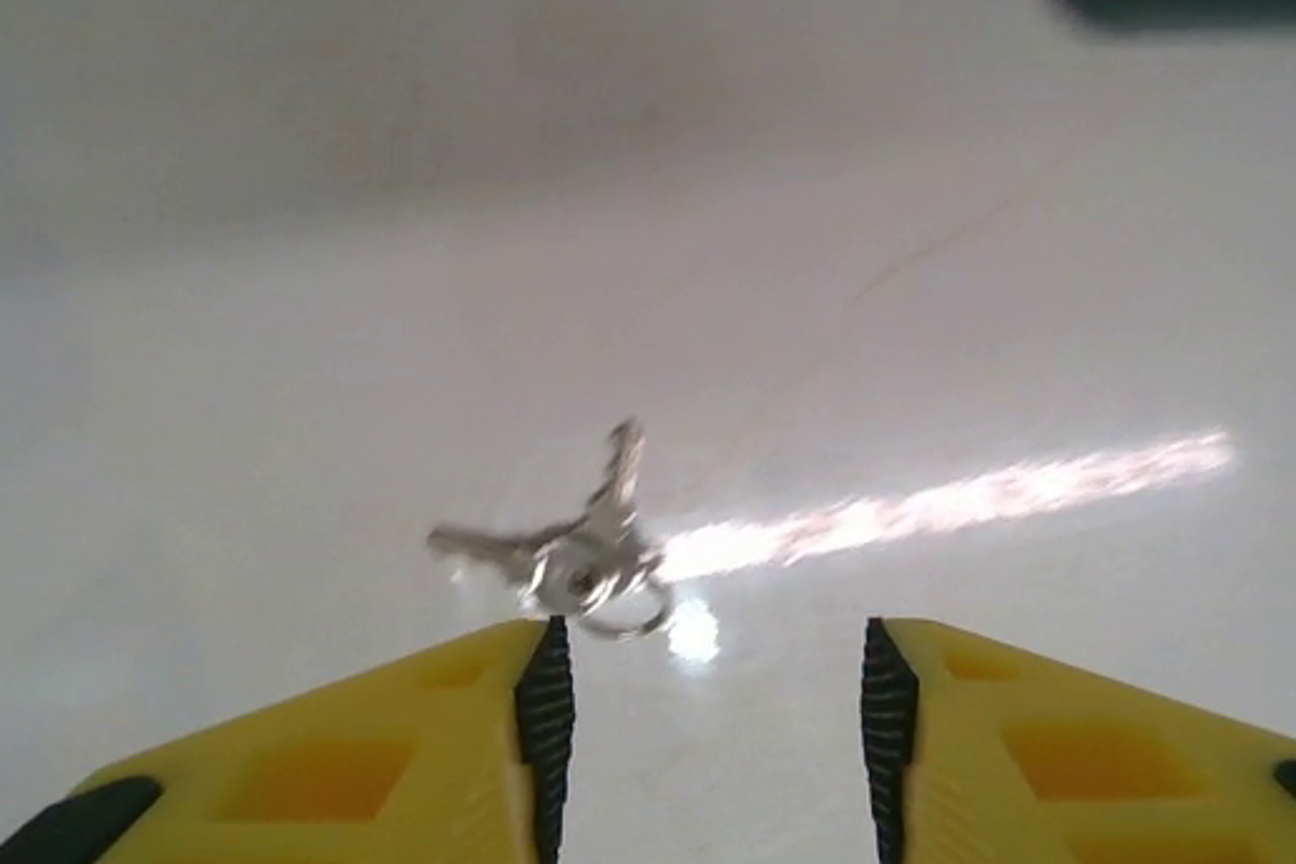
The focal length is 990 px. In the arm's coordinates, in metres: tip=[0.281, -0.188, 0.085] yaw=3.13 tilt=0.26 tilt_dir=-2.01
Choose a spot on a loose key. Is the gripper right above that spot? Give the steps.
Loose key: at (568, 541)
Where the gripper would land: (667, 421)
Error right in the image ≈ -0.017 m
Error up in the image ≈ -0.021 m
Image right, in the arm's axes = (cos(yaw), sin(yaw)) = (cos(3.13), sin(3.13)) = (-1.000, 0.012)
Image up, in the arm's axes = (-sin(yaw), cos(yaw)) = (-0.012, -1.000)
Move = error right · image right + error up · image up = -0.017 · (-1.000, 0.012) + (-0.021) · (-0.012, -1.000) = (0.017, 0.021) m
Target = tip + move = (0.281, -0.188) + (0.017, 0.021) = (0.298, -0.167) m
Length of the move = √(0.017² + 0.021²) = 0.027 m
Lined up (within 0.02 m)? 0.027 ≥ 0.02, so no
